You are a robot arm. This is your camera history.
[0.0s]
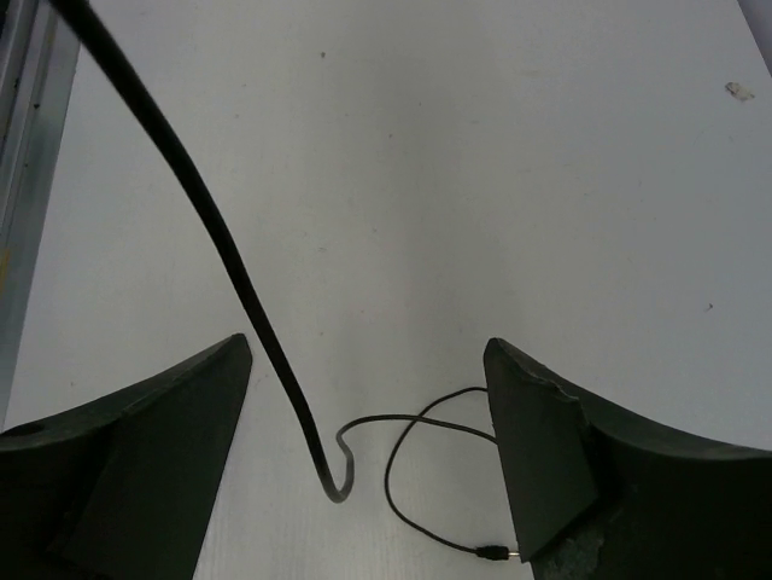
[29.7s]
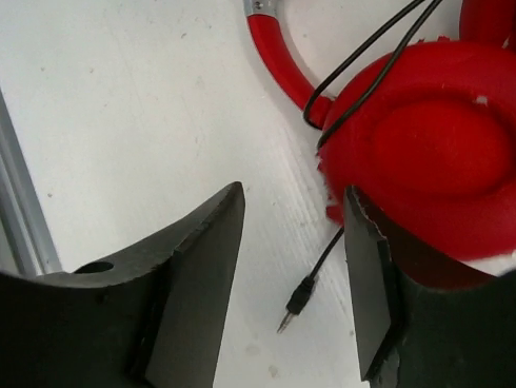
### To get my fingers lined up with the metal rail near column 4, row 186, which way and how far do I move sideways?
left 198 millimeters

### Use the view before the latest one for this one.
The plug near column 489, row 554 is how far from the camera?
304 millimeters

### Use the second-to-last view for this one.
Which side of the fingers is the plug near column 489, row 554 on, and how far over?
right 73 millimeters

